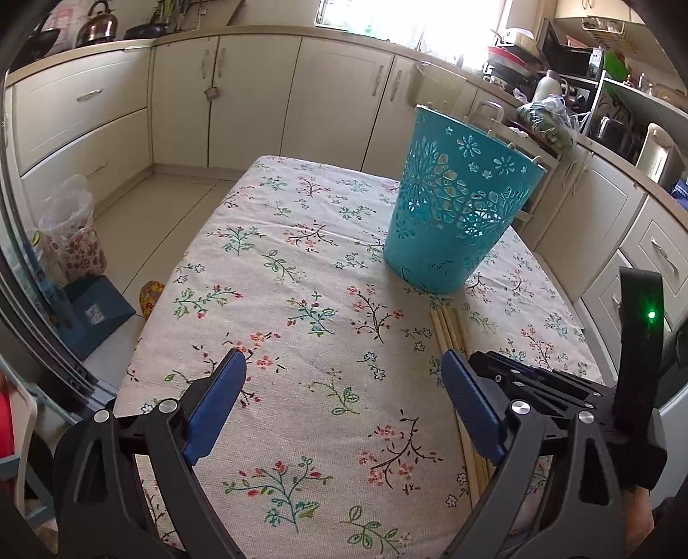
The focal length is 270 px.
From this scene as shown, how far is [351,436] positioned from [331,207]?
0.27m

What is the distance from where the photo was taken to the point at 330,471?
12.0cm

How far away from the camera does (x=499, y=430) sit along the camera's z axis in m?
0.06

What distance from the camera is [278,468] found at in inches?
4.50

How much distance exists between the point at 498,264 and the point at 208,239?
370 mm

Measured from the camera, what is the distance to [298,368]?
0.547 ft

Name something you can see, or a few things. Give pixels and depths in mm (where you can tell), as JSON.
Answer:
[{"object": "basket", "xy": [460, 215], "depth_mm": 192}, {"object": "chopsticks", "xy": [447, 327], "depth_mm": 226}, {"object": "blue dustpan", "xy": [95, 310]}, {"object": "bagged bin", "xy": [73, 232]}]

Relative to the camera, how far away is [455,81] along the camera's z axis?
0.69m

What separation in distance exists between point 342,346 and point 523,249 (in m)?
0.40

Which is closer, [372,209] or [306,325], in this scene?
[306,325]

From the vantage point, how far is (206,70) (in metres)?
0.76

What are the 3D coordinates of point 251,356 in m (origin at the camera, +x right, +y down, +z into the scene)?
(-0.060, 0.051, 0.164)

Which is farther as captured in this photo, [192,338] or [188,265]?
[188,265]

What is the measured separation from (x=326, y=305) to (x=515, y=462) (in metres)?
0.18

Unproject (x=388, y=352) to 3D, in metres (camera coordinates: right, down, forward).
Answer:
(0.035, 0.056, 0.194)

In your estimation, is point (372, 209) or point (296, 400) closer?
point (296, 400)

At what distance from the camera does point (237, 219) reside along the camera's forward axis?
0.26 m

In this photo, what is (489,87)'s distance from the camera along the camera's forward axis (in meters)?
0.77
